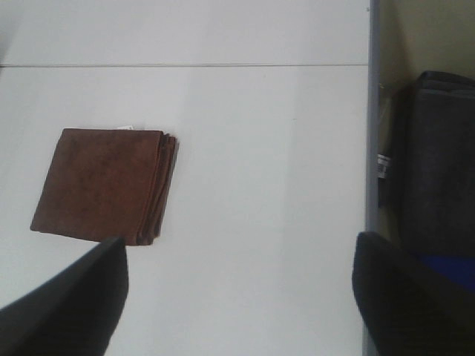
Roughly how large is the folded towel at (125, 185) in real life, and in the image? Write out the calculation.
True span ≈ 17.2 cm
Opposite edges: (47, 172), (168, 193)
Span in the image = √((168 − 47)² + (193 − 172)²) = 123 px
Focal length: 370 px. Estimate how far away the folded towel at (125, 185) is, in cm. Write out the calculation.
Depth = focal length × true span ÷ span in the image = 370 × 17.2 ÷ 123 = 51.7 cm
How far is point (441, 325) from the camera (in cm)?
7.5
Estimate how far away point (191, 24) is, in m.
0.590
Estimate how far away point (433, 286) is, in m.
0.085
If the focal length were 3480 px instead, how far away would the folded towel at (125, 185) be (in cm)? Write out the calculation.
Depth = focal length × true span ÷ span in the image = 3480 × 17.2 ÷ 123 = 486.6 cm
